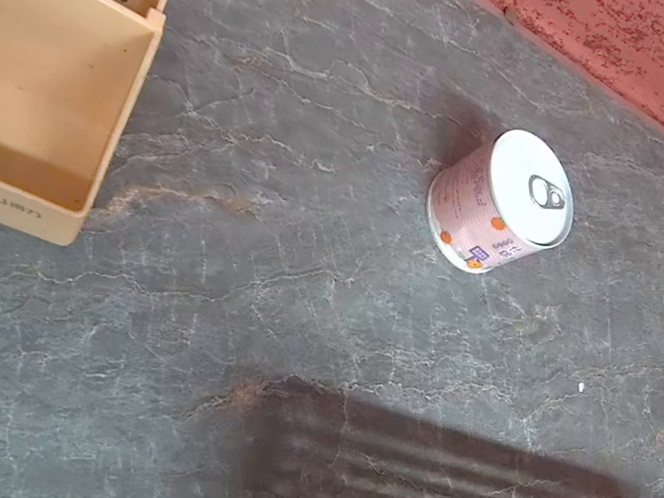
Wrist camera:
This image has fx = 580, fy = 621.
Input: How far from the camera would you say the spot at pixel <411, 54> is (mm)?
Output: Roughly 440 millimeters from the viewpoint.
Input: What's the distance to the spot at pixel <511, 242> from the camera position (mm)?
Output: It's about 365 millimeters away.
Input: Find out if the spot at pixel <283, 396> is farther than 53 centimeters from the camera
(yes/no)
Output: no
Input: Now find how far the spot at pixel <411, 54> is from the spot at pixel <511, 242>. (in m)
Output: roughly 0.162 meters
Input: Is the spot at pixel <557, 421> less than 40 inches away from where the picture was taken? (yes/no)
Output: yes
